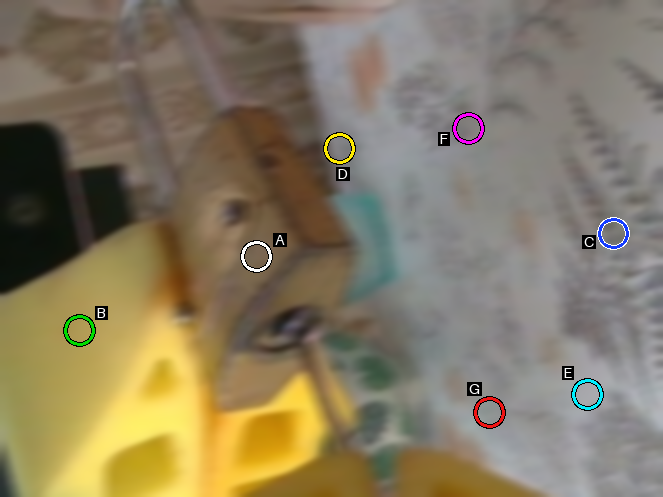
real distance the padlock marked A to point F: 23.4cm
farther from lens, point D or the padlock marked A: point D
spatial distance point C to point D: 34.7cm
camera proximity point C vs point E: point C
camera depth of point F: 32.8cm
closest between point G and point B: point B
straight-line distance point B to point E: 20.3cm
